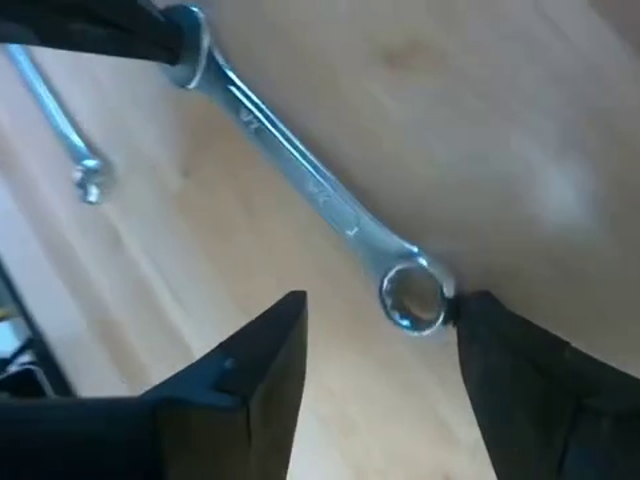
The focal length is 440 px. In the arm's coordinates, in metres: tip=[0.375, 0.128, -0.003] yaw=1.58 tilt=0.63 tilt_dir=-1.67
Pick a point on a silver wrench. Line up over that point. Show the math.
Silver wrench: at (395, 260)
Spot straight below the gripper: (411, 303)
Offset right in the image: about -0.005 m
Offset up in the image: about 0.012 m
Image right, in the arm's axes = (cos(yaw), sin(yaw)) = (cos(1.58), sin(1.58)) = (-0.009, 1.000)
Image up, in the arm's axes = (-sin(yaw), cos(yaw)) = (-1.000, -0.009)
Move = offset right * image right + offset up * image up = -0.005 * (-0.009, 1.000) + 0.012 * (-1.000, -0.009) = (-0.012, -0.005) m
New position = tip + move = (0.375, 0.128) + (-0.012, -0.005) = (0.363, 0.123) m
Distance to move = sqrt((-0.012)^2 + (-0.005)^2) = 0.013 m
Lined up before the move (within 0.02 m)? 0.013 < 0.02, so yes
